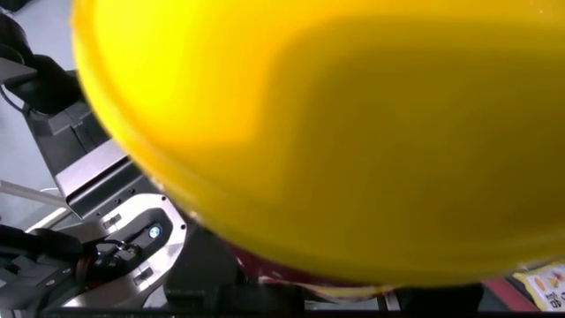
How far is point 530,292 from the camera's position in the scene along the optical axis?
53.7 cm

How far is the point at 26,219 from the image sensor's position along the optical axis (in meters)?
1.468

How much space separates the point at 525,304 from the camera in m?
0.550
